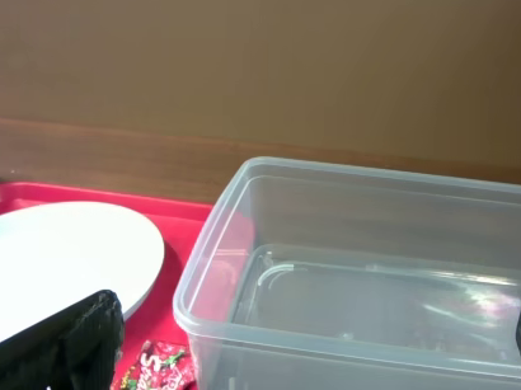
> Regarding the picture, is the plate at column 34, row 258 down or up from the small red printed snack wrapper at column 162, row 371?
Up
> Keeping the plate at column 34, row 258 where it is, which way must the small red printed snack wrapper at column 162, row 371 be moved to reach it, right or left?
Left
